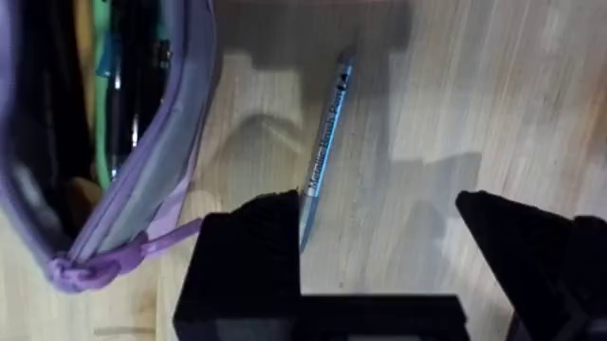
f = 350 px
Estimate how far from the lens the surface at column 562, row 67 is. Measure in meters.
About 0.24m.
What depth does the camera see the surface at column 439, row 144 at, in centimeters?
It's 25cm away.
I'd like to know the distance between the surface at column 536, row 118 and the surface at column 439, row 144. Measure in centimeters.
My estimate is 7cm.
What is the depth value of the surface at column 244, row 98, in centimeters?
About 23cm.
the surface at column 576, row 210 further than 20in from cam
no
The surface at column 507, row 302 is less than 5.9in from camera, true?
no
